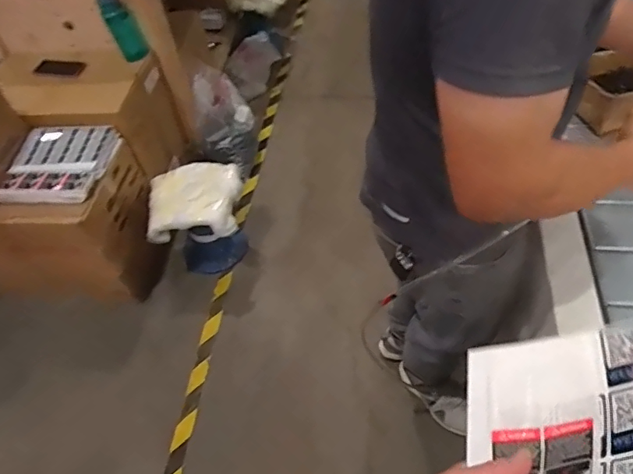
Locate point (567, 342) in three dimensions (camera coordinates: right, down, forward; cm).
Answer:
(18.9, 7.9, 38.3)

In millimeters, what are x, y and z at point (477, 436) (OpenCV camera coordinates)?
(120, 149, 380)

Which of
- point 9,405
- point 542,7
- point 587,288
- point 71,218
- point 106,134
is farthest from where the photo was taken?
point 9,405

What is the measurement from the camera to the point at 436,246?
761 mm

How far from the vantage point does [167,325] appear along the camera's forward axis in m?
1.812

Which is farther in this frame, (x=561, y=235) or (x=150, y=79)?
(x=150, y=79)

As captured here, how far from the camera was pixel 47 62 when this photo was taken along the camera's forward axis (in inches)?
70.75

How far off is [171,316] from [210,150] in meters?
0.684

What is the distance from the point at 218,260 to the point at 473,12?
4.952 ft

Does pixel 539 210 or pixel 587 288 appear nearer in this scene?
pixel 539 210

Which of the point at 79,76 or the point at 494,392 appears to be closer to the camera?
the point at 494,392

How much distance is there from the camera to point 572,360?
37.5 centimetres

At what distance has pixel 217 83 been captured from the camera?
2063 millimetres

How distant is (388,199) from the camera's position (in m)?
0.743

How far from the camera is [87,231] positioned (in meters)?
1.493

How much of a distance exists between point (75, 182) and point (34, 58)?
705mm

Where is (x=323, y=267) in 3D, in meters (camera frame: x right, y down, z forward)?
(0.025, 0.100, 1.698)

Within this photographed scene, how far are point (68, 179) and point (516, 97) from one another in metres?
1.345

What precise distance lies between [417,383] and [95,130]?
1.227 m

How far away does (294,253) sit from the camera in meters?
1.749

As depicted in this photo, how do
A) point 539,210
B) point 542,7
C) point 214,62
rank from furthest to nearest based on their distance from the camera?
point 214,62
point 539,210
point 542,7

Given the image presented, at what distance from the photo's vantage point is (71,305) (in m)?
1.728

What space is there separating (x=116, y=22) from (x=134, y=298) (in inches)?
37.52
